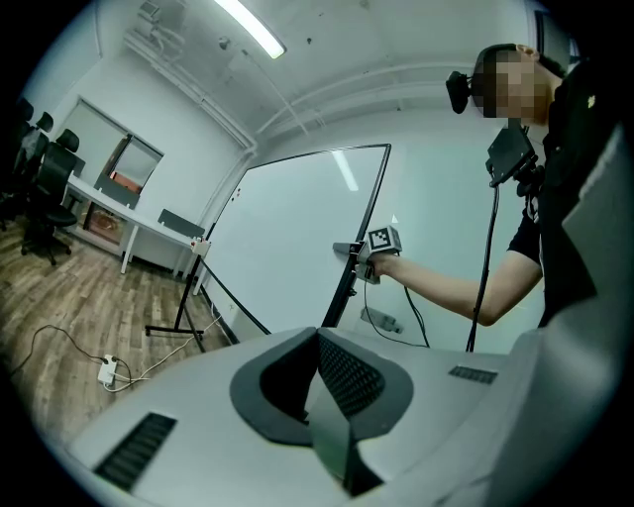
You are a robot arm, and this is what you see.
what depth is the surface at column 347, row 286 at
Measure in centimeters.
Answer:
Approximately 45.1cm.
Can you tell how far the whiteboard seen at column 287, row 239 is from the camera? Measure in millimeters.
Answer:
Approximately 625mm.
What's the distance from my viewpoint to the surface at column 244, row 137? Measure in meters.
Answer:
Approximately 2.244m.
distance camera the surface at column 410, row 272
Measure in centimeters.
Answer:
Approximately 34.2cm.
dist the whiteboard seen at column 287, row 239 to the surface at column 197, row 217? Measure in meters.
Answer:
Approximately 2.582m.
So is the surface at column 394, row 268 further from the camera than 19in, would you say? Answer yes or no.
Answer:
No.
